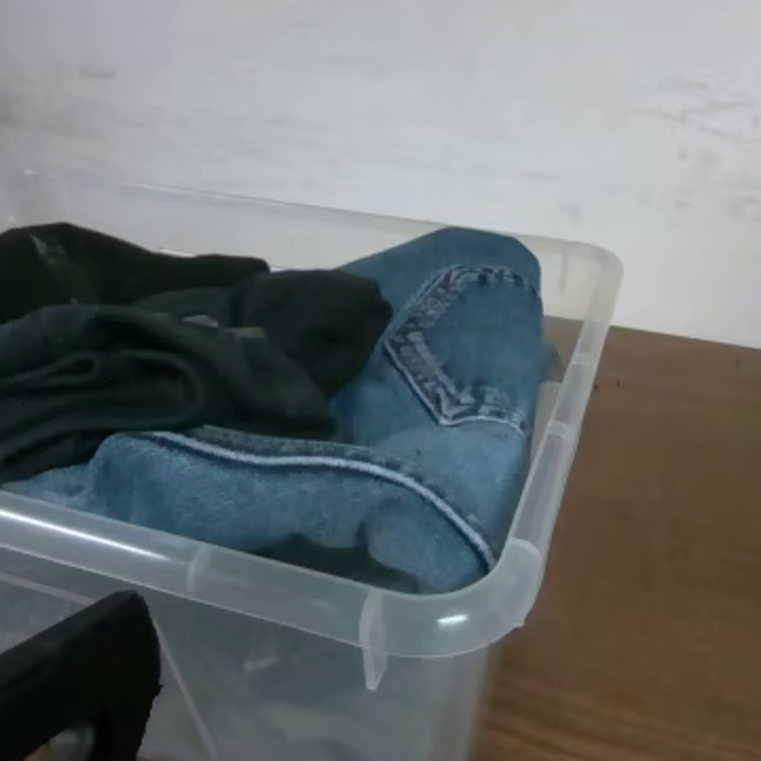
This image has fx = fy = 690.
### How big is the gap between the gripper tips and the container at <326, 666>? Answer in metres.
It's 0.099 m.

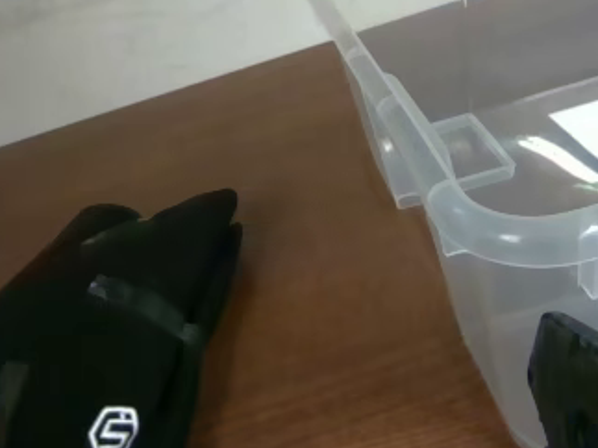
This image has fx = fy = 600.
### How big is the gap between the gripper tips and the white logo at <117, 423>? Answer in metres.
It's 0.183 m.

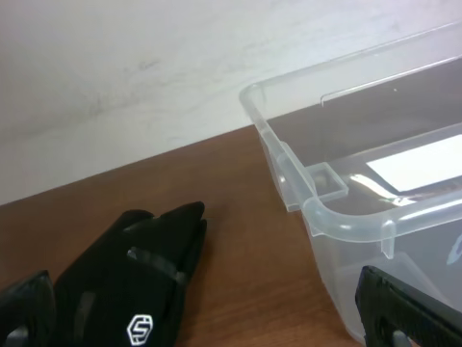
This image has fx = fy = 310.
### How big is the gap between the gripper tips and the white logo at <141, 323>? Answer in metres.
It's 0.183 m.

